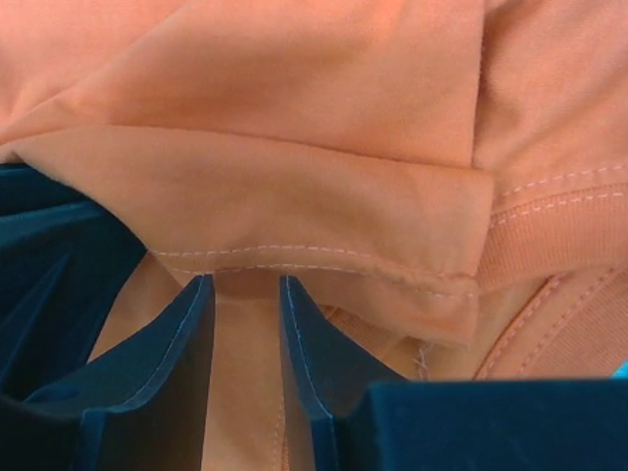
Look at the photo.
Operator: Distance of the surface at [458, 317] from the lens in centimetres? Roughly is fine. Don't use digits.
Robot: fifteen centimetres
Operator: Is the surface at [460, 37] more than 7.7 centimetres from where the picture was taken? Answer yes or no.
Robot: yes
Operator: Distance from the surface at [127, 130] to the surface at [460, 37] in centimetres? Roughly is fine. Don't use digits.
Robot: nine centimetres
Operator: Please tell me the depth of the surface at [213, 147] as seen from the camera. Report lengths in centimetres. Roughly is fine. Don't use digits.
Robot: fifteen centimetres
